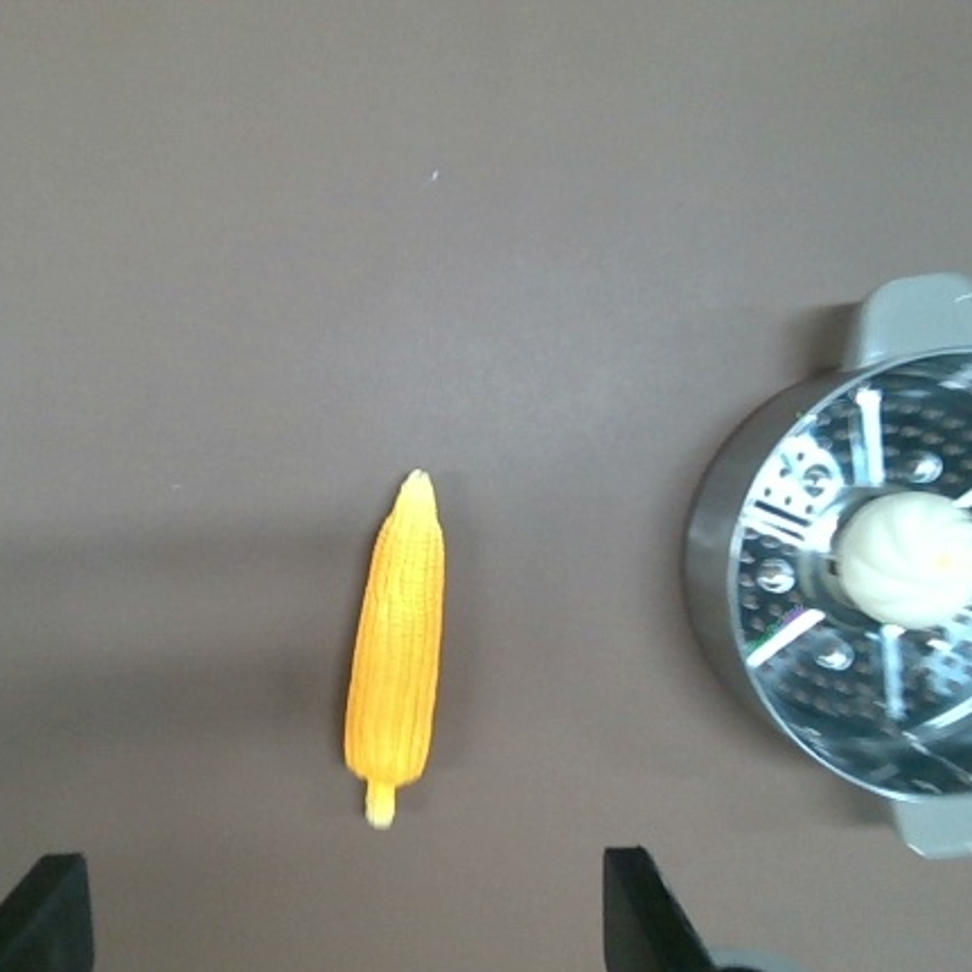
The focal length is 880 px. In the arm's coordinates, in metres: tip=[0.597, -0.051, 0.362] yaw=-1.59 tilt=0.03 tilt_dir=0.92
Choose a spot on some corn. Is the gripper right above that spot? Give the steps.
Corn: at (398, 637)
Going straight down, the gripper lands at: (396, 592)
Gap right in the image: about 0.000 m
Gap up in the image: about -0.025 m
Image right, in the arm's axes = (cos(yaw), sin(yaw)) = (cos(-1.59), sin(-1.59)) = (-0.019, -1.000)
Image up, in the arm's axes = (-sin(yaw), cos(yaw)) = (1.000, -0.019)
Move = gap right * image right + gap up * image up = 0.000 * (-0.019, -1.000) + (-0.025) * (1.000, -0.019) = (-0.025, 0.000) m
Target = tip + move = (0.597, -0.051) + (-0.025, 0.000) = (0.572, -0.051) m
Distance to move = sqrt((-0.025)^2 + 0.000^2) = 0.025 m
Lined up (within 0.02 m)? 0.025 >= 0.02, so no
